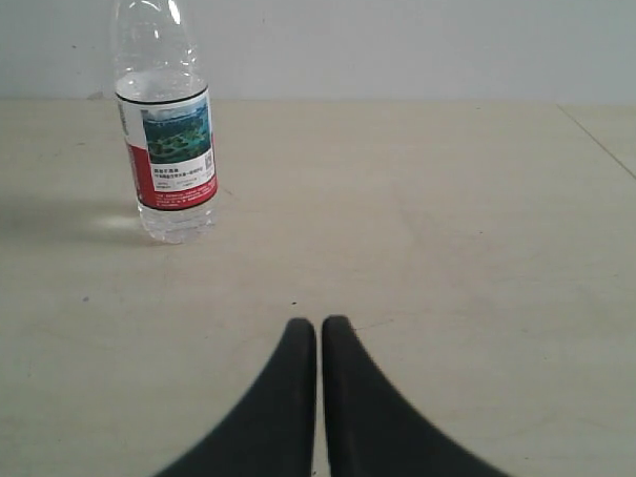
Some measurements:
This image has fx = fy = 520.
Guess how far point (x=443, y=332) is from the lens. Measure in cm. Roughly is fine. Number only.
36
Report the depth value at point (x=418, y=159). Measure in cm. Roughly is fine. Number only.
55
Point (x=42, y=384) is how far from the camera? Measure in cm. Roughly is fine. Number only.
31
Give the 3D distance separating point (x=127, y=91) and point (x=142, y=296). Measure in cm. Roughly is fine. Number only.
14
